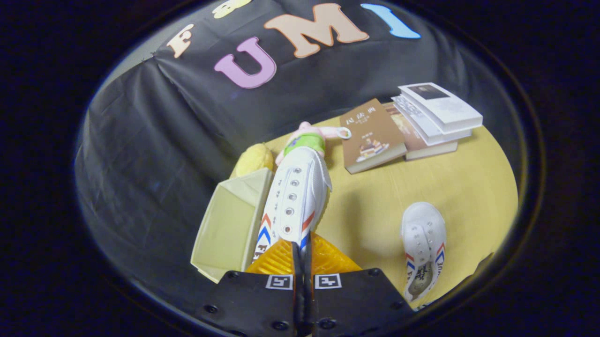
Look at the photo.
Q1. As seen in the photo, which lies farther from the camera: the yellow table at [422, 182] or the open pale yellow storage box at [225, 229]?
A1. The open pale yellow storage box.

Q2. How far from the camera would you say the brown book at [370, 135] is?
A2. About 37.8 centimeters.

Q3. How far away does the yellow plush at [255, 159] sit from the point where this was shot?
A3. About 55.7 centimeters.

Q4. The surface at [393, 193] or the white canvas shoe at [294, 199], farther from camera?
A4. The surface at [393, 193].

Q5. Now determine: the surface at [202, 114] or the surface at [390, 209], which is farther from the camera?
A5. The surface at [202, 114].

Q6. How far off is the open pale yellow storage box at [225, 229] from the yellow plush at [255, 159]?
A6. About 31.3 centimeters.

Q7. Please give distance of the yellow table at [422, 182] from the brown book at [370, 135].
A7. About 19.6 centimeters.

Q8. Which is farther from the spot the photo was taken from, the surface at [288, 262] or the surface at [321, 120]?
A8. The surface at [321, 120].

